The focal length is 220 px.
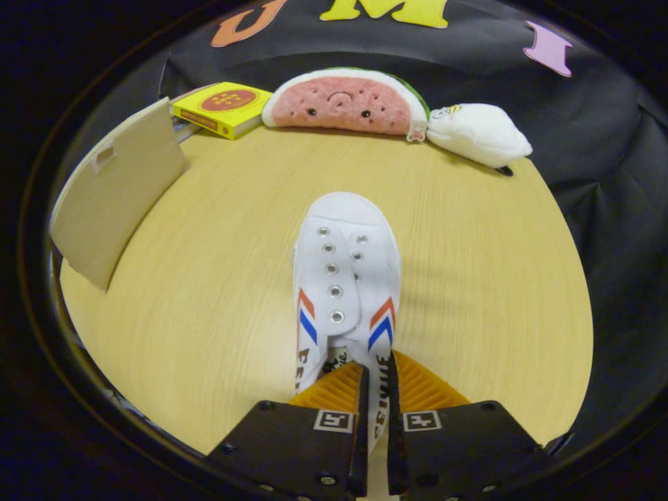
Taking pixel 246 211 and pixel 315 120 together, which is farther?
pixel 315 120

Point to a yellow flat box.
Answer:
[224, 108]

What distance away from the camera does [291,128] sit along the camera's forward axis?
14.52 inches

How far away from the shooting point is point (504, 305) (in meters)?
0.165

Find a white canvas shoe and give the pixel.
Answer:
[347, 277]

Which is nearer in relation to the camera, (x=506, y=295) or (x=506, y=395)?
(x=506, y=395)

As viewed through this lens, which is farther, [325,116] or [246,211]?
[325,116]

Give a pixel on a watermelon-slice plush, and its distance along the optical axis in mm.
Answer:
(345, 101), 281 mm

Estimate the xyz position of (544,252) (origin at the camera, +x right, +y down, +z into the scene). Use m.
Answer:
(0.286, 0.000, 0.207)

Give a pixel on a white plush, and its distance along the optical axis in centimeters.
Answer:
(478, 133), 25.0 centimeters

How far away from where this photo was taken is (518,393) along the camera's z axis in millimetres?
104

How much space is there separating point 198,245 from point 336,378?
0.659 ft

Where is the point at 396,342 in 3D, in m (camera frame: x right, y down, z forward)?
(0.045, 0.080, 0.152)

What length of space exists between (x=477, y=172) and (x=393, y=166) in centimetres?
16.2

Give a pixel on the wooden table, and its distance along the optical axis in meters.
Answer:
(481,291), 0.176 meters

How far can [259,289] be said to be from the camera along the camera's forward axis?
0.182m

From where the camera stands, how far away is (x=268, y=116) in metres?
0.320

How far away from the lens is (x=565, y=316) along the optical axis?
0.475ft

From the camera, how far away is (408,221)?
0.231m

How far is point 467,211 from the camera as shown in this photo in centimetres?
24.7

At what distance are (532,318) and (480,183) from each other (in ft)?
0.840

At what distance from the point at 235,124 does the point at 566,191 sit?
100.3 centimetres
